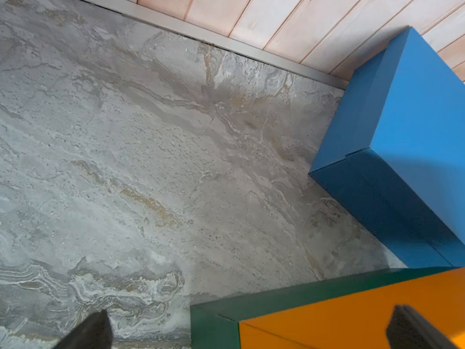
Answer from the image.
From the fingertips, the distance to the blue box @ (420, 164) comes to 34.9 centimeters.
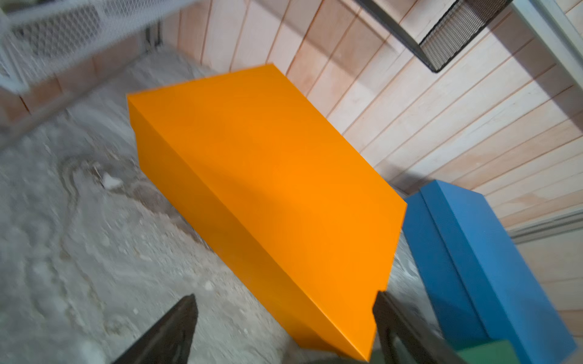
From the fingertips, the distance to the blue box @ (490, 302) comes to 44.5 centimeters.
